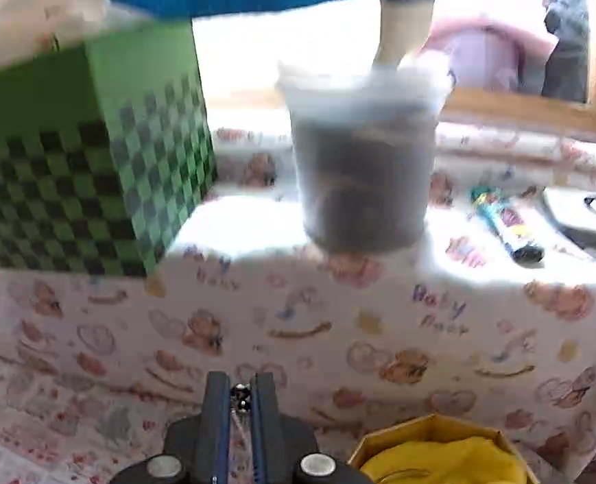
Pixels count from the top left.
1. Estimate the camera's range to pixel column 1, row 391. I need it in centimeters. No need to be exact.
30
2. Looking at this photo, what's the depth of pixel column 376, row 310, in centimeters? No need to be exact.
22
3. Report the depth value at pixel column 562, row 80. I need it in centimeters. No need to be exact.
32
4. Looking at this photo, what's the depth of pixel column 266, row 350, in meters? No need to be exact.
0.26
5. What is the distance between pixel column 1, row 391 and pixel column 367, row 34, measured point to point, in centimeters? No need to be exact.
41
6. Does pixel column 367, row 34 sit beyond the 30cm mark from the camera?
No.
